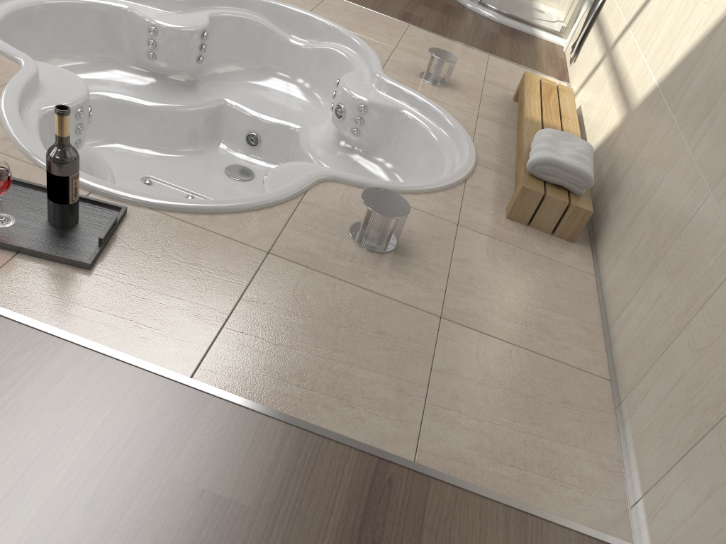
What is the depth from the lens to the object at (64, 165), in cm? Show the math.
Opposite edges: (63, 104), (62, 228)
True size parallel to the image plane ≈ 28.8 cm
Size in the image = √((63 - 62)² + (228 - 104)²) = 124 px
Focal length ≈ 630 px
Distance from the camera = focal length · true size / size in the image = 630 · 28.8 / 124 = 146.3 cm
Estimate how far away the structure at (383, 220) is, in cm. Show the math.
Opposite edges: (389, 190), (369, 250)
True size parallel to the image plane ≈ 18.8 cm
Size in the image = √((389 - 369)² + (250 - 190)²) = 63 px
Distance from the camera = focal length · true size / size in the image = 630 · 18.8 / 63 = 188.0 cm
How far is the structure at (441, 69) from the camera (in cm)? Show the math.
Opposite edges: (444, 49), (434, 85)
True size parallel to the image plane ≈ 18.0 cm
Size in the image = √((444 - 434)² + (85 - 49)²) = 37 px
Distance from the camera = focal length · true size / size in the image = 630 · 18.0 / 37 = 306.5 cm
